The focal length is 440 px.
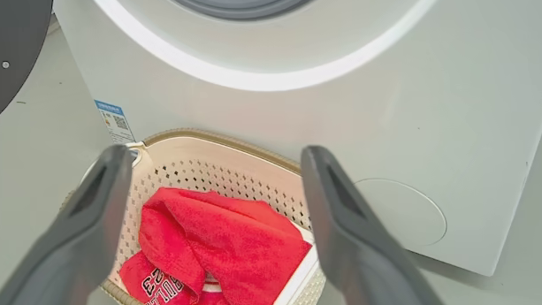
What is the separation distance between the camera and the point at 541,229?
1.908 feet

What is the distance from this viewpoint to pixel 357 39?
398mm

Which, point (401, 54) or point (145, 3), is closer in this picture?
point (401, 54)

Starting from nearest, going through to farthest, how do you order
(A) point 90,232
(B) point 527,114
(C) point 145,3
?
(A) point 90,232 < (B) point 527,114 < (C) point 145,3

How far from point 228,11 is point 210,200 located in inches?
8.87

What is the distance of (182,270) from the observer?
0.513m

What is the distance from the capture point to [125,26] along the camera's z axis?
1.688 ft

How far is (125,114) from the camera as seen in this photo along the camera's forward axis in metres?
0.654

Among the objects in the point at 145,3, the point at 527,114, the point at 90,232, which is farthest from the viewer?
the point at 145,3

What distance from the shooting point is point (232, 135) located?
0.551 m

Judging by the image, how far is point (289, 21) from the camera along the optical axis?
16.70 inches

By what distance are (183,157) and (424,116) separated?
0.315 meters

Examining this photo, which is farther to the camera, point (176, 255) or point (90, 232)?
point (176, 255)

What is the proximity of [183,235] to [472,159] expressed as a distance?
320mm

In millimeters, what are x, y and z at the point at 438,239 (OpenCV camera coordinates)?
(173, 90, 503)

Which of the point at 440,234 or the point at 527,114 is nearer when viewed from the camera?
the point at 527,114

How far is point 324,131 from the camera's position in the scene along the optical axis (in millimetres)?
472

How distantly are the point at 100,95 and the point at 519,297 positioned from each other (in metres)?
0.596

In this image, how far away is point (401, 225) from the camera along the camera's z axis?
1.692ft

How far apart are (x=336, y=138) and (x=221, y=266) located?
185 mm

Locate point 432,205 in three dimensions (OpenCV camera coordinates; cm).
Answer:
(15.7, 5.1, 47.3)

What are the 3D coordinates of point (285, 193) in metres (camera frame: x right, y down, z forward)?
(0.013, 0.046, 0.523)

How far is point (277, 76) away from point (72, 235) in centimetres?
40.9
